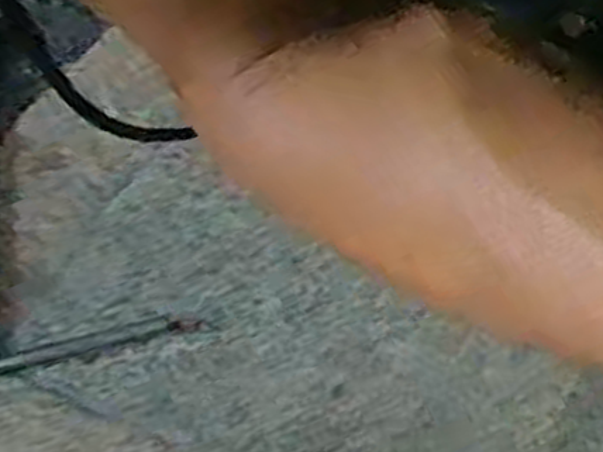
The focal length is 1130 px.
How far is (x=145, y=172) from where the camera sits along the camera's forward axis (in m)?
0.61

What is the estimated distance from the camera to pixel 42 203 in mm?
612

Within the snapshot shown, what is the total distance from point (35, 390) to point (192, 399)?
0.08 metres

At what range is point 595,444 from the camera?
0.47 meters

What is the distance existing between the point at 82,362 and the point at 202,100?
0.766 feet

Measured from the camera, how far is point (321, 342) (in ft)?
1.72

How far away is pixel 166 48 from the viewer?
34.7 cm

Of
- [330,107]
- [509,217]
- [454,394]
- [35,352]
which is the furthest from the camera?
[35,352]

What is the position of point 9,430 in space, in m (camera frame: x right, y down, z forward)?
(-0.130, 0.092, 0.520)

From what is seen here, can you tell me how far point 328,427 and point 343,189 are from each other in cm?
20.5

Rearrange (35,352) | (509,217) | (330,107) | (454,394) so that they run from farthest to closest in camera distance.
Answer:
1. (35,352)
2. (454,394)
3. (330,107)
4. (509,217)

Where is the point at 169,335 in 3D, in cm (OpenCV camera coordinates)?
(-6.2, 5.2, 54.3)

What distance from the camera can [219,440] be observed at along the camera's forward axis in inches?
19.71

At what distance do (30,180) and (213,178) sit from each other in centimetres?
10.2

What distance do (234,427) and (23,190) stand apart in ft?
0.65

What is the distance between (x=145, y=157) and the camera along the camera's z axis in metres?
0.62

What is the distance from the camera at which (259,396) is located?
0.51m

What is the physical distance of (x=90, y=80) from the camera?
67.5 centimetres

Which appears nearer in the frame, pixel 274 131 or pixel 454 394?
pixel 274 131

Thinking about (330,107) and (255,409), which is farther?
(255,409)

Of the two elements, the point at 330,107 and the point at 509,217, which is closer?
the point at 509,217

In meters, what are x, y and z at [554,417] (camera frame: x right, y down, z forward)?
(0.108, 0.082, 0.477)

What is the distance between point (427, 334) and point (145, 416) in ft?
0.43
